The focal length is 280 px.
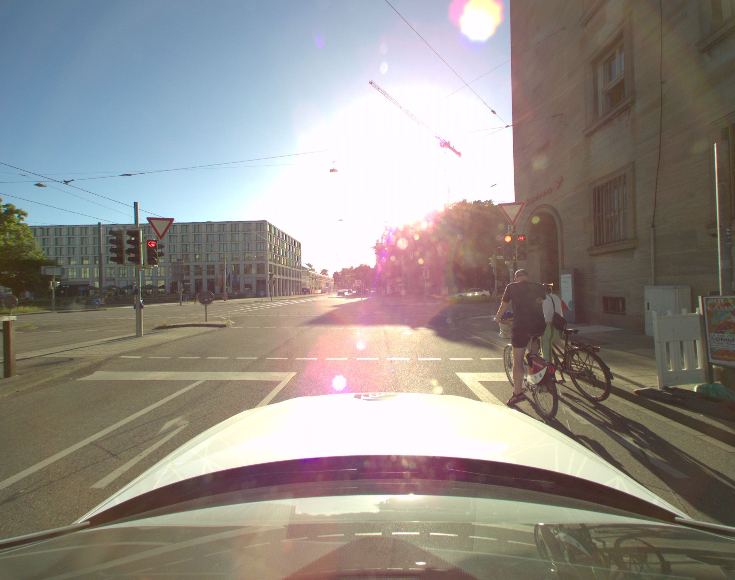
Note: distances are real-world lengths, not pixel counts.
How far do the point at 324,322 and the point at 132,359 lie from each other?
7492mm

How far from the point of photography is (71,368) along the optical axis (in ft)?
17.8

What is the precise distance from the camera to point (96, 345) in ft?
25.5

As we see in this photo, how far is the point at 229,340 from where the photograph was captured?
8644mm

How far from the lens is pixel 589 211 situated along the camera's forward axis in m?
9.44

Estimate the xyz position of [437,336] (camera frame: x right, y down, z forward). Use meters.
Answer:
(2.19, 1.60, 9.24)

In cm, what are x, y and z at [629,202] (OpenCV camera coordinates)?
(742, -245, 793)

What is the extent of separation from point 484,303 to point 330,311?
1334 cm

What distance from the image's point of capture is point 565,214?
10.7 metres

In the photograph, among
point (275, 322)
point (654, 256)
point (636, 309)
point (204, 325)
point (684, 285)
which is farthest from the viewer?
point (275, 322)

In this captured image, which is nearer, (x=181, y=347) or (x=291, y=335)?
(x=181, y=347)

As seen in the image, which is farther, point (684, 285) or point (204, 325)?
point (204, 325)

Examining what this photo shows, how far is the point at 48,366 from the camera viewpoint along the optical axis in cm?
542

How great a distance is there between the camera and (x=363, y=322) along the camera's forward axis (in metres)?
13.2

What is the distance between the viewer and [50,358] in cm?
632

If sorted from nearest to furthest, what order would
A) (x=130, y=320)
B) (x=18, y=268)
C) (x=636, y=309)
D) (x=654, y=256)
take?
1. (x=654, y=256)
2. (x=636, y=309)
3. (x=130, y=320)
4. (x=18, y=268)

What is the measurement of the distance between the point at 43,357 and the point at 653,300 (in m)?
15.0

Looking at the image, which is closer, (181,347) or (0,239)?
(181,347)

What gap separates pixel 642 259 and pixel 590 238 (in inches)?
76.8

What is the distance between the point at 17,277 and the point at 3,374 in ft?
175

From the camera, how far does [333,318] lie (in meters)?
15.1

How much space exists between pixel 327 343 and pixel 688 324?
23.2 feet

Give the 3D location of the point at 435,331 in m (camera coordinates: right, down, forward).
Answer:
(2.39, 1.60, 10.40)
